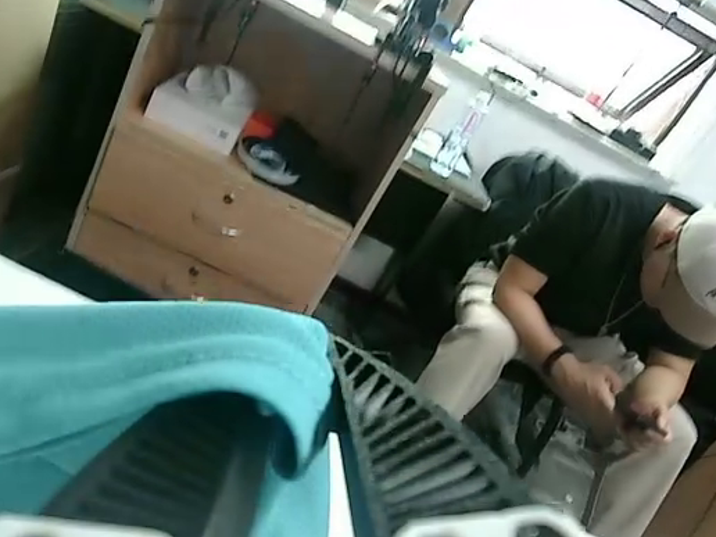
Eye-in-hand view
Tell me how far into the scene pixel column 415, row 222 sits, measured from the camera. 185.5 cm
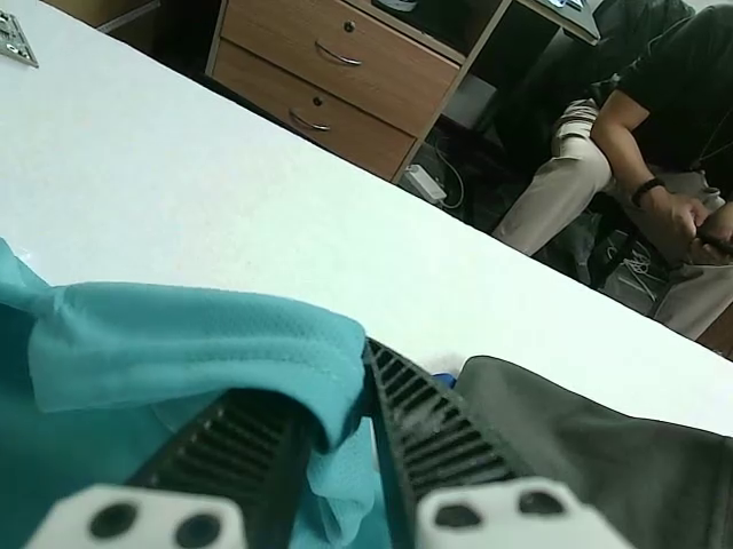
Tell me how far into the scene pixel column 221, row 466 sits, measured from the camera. 8.7 cm
